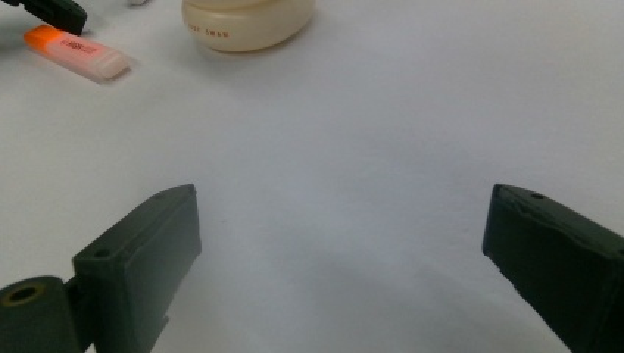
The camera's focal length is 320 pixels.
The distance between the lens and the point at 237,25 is 20.9 centimetres.
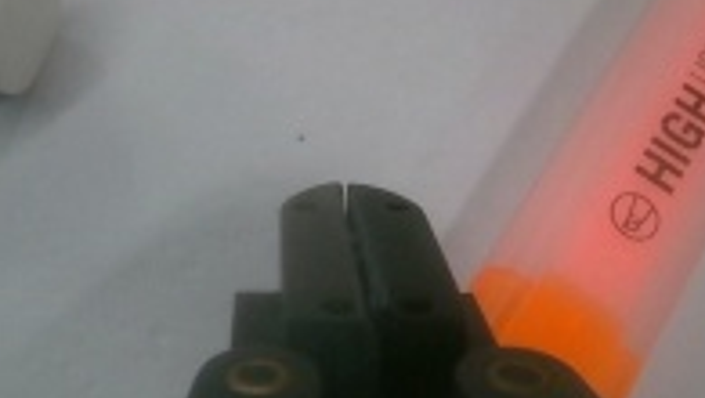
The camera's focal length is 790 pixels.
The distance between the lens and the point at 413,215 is 9.2 centimetres.
